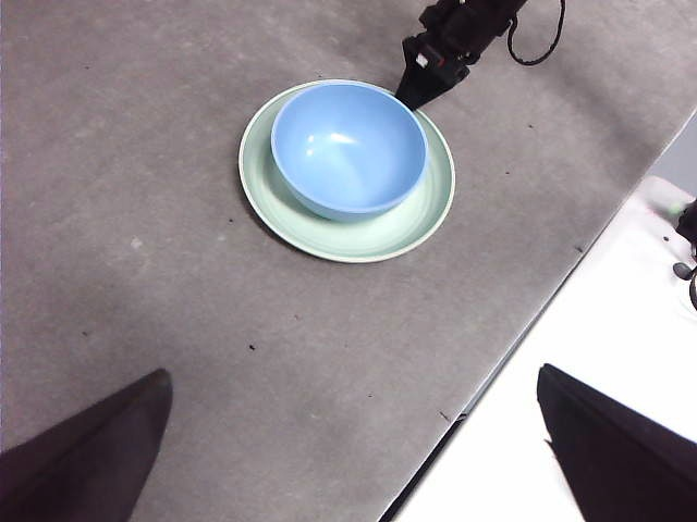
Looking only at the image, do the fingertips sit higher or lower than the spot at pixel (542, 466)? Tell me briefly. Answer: The fingertips are higher in the image.
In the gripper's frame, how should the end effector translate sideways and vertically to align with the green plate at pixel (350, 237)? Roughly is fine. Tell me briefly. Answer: The gripper should go 1 cm left and 6 cm down.
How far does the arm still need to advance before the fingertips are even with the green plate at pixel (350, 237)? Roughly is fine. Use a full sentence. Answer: Ignoring sideways offset, the green plate at pixel (350, 237) is ahead of the fingertips along the gripper's axis by 32 cm.
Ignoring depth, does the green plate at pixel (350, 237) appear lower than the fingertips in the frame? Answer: No.
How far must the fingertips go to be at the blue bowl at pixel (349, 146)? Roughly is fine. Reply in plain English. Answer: Distance from the fingertips to the blue bowl at pixel (349, 146): 40 cm.
